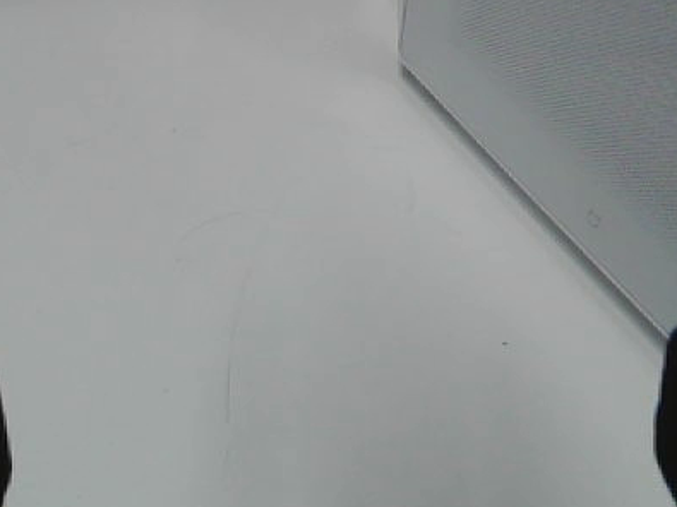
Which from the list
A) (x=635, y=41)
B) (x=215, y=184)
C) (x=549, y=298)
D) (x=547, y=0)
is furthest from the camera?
(x=215, y=184)

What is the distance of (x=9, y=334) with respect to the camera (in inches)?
16.56

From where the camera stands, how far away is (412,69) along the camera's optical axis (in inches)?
21.03

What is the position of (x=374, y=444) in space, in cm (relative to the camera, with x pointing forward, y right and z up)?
(39.1, 1.6, -8.7)

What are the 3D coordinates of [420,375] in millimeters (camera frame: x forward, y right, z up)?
(413, 40, -59)

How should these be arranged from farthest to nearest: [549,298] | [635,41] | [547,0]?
[549,298] → [547,0] → [635,41]

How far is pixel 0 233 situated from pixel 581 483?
12.62 inches

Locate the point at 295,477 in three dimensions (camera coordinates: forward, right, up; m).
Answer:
(0.380, -0.019, -0.099)

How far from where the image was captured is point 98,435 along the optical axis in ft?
1.278

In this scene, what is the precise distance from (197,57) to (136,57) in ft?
0.131

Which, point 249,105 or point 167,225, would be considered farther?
point 249,105

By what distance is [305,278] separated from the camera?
0.446m

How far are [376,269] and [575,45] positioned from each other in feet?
0.495

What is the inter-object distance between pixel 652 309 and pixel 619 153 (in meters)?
0.085

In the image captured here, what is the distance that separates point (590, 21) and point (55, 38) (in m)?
0.353

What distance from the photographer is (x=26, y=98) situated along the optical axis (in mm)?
523

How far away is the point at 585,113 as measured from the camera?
1.335ft

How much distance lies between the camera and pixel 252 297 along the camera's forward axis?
43.8cm

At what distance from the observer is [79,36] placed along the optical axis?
561 millimetres

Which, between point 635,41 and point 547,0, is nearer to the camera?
point 635,41

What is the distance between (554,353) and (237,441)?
161mm

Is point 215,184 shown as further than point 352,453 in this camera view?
Yes

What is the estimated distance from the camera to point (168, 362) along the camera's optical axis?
413 mm
